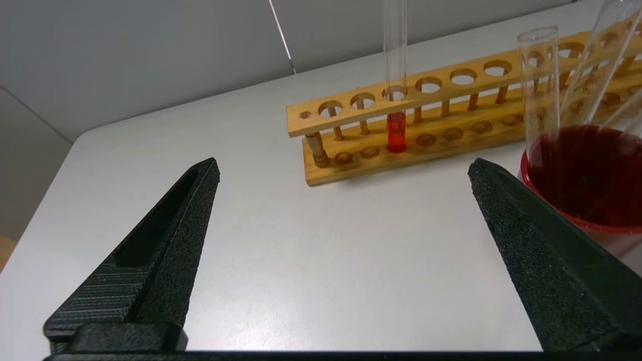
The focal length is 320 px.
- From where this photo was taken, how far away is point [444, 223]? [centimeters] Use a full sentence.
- The camera sees point [444, 223] at a depth of 29.5 centimeters.
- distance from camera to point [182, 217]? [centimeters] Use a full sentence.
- The distance from the camera to point [182, 217] is 9.0 centimeters.
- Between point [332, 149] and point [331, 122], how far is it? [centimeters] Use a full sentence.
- Taking depth into account, point [331, 122] and point [332, 149] are 8.1 centimeters apart.
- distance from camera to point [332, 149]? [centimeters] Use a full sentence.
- Measured from the camera, point [332, 149] is 36.5 centimeters away.
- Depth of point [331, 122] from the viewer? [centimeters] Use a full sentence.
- Measured from the camera, point [331, 122] is 28.5 centimeters away.
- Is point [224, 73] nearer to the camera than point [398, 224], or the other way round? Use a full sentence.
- Between point [224, 73] and point [398, 224], the nearer to the camera turns out to be point [398, 224].
